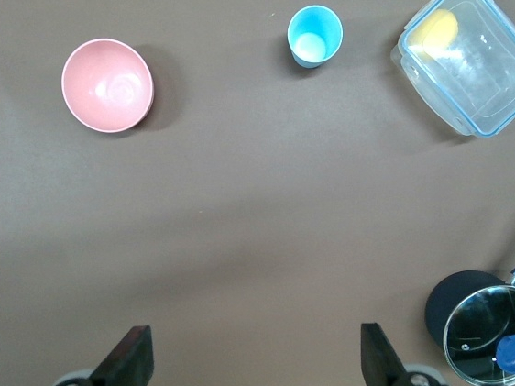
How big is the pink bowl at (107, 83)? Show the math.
Real size ≈ 13.7 cm
Edge pixels: (92, 40), (122, 130)
Size in the image = √((122 - 92)² + (130 - 40)²) = 95 px
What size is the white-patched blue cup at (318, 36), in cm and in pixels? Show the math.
Real size ≈ 8.0 cm
Edge pixels: (288, 36), (342, 36)
Size in the image = 342 - 288 = 54 px
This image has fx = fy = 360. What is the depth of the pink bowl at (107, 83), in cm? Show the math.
Depth = focal length · real size / size in the image = 360 · 13.7 / 95 = 51.9 cm
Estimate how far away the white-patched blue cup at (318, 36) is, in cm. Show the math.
Depth = focal length · real size / size in the image = 360 · 8.0 / 54 = 53.3 cm
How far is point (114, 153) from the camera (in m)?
0.587
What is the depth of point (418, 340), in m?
0.642
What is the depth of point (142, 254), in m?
0.611
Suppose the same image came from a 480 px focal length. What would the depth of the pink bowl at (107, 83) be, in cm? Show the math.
Depth = focal length · real size / size in the image = 480 · 13.7 / 95 = 69.2 cm
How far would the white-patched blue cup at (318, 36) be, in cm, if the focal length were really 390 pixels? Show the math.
Depth = focal length · real size / size in the image = 390 · 8.0 / 54 = 57.8 cm
